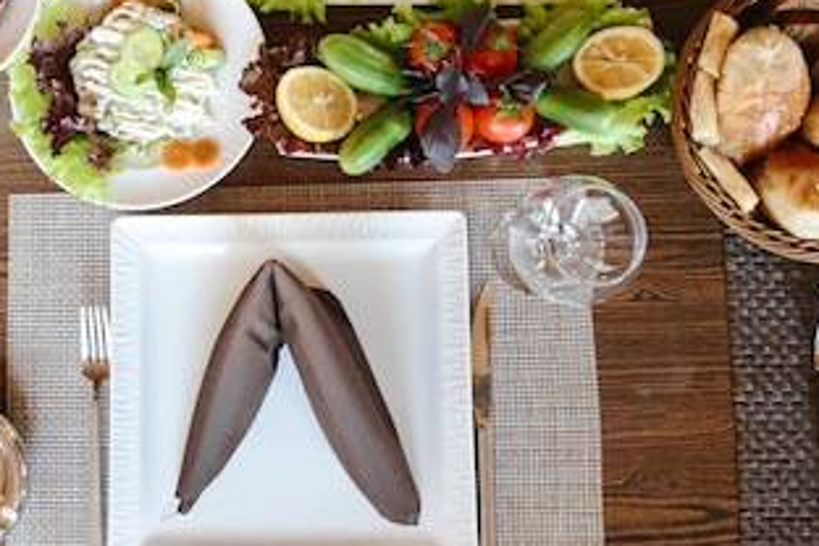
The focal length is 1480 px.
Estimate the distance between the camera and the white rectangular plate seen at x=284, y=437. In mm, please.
~1147mm
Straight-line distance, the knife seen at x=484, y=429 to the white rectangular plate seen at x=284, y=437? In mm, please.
~152mm
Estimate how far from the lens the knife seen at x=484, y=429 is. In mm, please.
~1123mm
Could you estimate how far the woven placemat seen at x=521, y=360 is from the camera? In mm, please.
~1141mm
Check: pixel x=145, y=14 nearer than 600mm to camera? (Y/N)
N
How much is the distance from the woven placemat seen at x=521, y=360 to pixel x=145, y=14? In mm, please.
~398mm
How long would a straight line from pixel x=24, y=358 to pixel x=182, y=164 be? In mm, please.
~201mm
